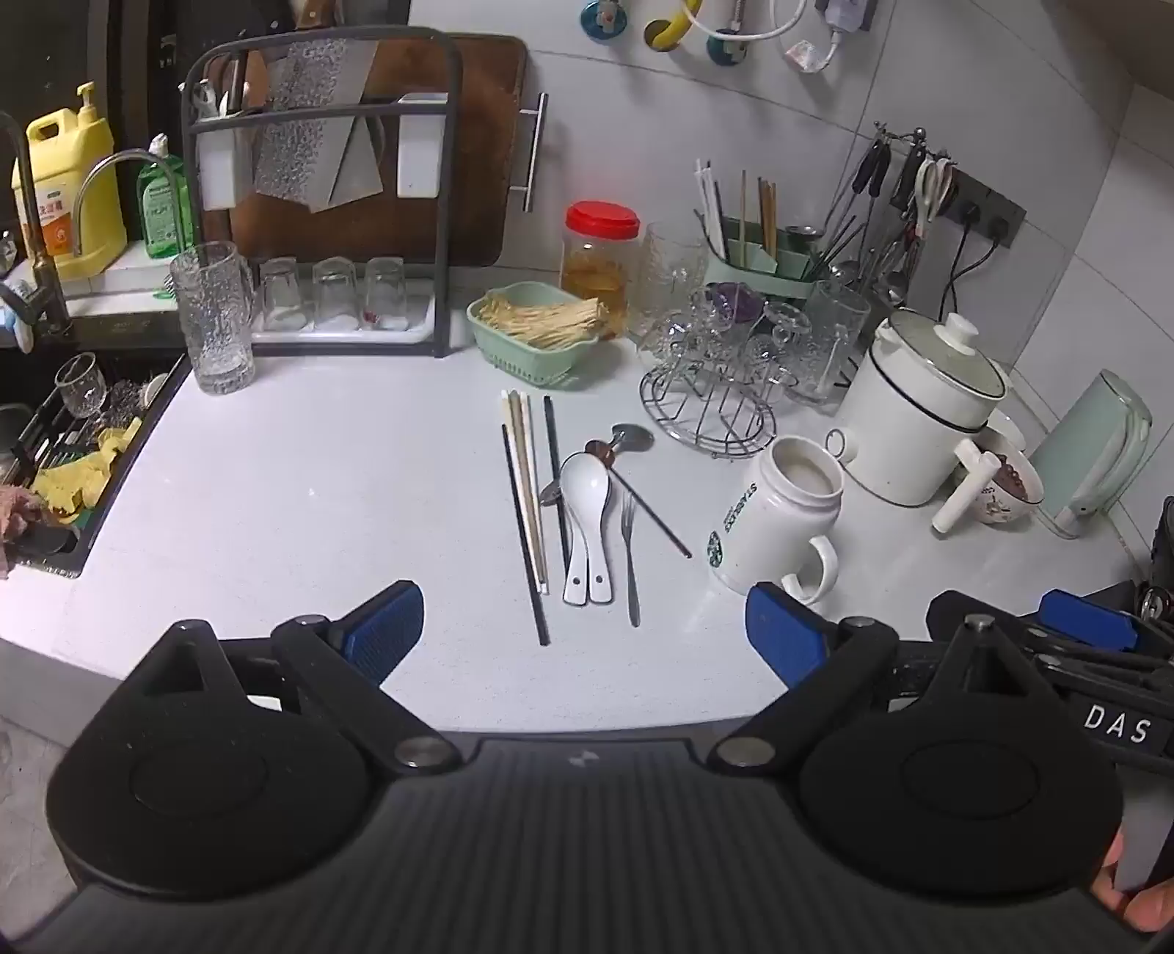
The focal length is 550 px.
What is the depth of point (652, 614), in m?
0.432
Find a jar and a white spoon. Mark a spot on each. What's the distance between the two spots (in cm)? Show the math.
Jar: at (601, 233), depth ≈ 61.9 cm
White spoon: at (585, 481), depth ≈ 49.2 cm
Gap in the image plane ≈ 28.9 cm
Depth gap = 61.9 − 49.2 = 12.7 cm
Distance = √(gap in the image plane² + depth gap²) = √(28.9² + 12.7²) = 31.6 cm
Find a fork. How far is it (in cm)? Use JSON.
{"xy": [629, 505], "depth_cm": 51.3}
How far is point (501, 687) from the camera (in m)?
0.365
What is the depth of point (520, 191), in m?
0.608
